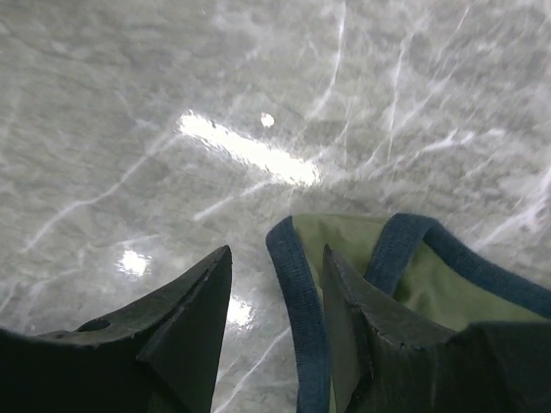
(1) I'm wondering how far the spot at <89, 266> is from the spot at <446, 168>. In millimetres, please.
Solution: about 203 mm
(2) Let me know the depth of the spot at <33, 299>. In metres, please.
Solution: about 0.224 m
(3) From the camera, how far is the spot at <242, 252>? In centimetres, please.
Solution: about 21.0 cm
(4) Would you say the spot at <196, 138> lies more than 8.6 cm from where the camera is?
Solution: yes
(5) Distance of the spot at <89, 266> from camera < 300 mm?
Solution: yes
